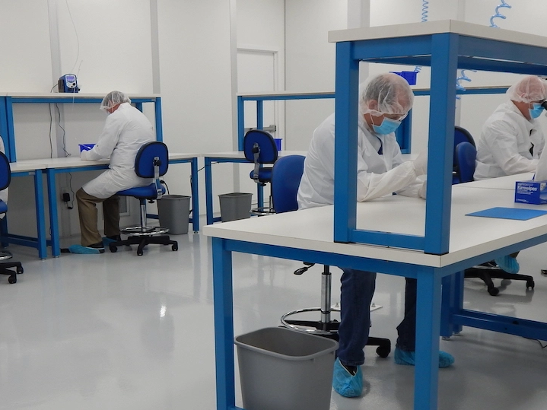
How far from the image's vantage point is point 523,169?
3.72 meters

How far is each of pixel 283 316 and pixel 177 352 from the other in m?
0.61

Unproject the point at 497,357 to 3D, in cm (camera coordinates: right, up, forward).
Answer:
(96, -66, 285)

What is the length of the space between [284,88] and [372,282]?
19.7 ft

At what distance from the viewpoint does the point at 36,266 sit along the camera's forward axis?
4606 mm

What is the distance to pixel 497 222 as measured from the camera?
79.9 inches

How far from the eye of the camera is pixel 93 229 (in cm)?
510

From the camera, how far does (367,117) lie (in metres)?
2.48

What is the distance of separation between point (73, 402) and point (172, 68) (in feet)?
15.3

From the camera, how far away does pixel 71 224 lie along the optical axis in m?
5.87

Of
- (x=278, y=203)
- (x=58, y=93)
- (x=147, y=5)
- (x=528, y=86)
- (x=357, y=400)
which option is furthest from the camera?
(x=147, y=5)

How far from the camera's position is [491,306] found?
361cm

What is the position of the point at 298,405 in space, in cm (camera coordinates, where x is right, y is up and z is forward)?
(7, -58, 188)

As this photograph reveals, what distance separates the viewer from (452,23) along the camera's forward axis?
1528mm

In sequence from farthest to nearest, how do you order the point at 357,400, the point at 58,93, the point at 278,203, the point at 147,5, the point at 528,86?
the point at 147,5 > the point at 58,93 > the point at 528,86 > the point at 278,203 > the point at 357,400

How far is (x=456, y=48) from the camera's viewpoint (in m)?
1.55

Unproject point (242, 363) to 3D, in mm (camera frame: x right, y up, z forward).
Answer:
(-94, -475, 1958)

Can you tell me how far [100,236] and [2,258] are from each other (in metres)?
0.95

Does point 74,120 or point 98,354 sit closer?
point 98,354

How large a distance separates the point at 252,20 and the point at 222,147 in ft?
5.10

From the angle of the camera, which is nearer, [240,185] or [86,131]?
[86,131]

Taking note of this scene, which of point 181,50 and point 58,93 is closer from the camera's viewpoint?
point 58,93

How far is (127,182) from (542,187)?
330 centimetres
